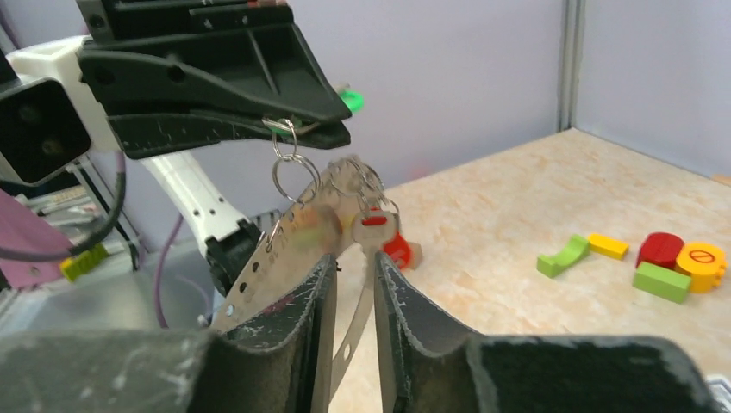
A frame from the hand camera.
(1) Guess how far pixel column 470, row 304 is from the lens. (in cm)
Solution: 50.0 cm
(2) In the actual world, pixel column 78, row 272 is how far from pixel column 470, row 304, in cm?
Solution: 77.5 cm
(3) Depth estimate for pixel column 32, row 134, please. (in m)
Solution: 0.174 m
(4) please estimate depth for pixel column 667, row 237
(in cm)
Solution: 47.9 cm
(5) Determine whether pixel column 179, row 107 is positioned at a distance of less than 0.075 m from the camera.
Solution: no
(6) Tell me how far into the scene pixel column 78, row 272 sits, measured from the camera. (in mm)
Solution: 757 mm
